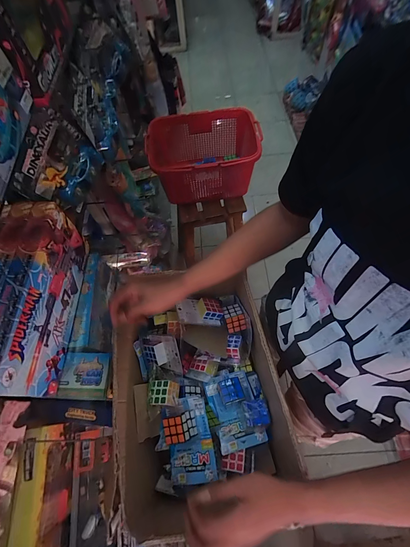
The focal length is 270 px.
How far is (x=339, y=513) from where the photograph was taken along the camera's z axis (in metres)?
0.355

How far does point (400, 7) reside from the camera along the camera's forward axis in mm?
1015

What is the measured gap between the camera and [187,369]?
72.7cm

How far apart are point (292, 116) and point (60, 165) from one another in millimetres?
1948

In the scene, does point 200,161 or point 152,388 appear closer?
point 152,388

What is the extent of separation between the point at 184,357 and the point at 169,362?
0.181 ft

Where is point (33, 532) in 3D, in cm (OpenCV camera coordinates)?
(-37.4, 56.4, 58.5)

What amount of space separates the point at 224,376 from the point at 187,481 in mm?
236

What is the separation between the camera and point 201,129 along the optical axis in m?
1.045

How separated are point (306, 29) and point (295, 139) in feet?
2.087

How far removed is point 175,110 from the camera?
188.1 centimetres

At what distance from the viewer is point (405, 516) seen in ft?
1.110

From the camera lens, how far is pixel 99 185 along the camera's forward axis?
1041mm

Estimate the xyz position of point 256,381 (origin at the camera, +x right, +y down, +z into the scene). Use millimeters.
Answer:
(131, 276, 686)

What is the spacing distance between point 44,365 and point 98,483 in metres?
0.412

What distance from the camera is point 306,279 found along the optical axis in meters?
0.402

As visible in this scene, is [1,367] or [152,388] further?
[152,388]

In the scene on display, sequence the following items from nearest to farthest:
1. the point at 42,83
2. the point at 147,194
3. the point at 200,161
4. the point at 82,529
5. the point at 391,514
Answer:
the point at 391,514 < the point at 42,83 < the point at 82,529 < the point at 200,161 < the point at 147,194

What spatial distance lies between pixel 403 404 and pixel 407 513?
0.144 metres

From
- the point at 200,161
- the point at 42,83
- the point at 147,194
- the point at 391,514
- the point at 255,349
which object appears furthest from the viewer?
the point at 147,194

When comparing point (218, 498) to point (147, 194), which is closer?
point (218, 498)

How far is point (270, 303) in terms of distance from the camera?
59.2cm

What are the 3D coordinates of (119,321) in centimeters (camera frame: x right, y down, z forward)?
(-16.6, 9.3, 52.0)
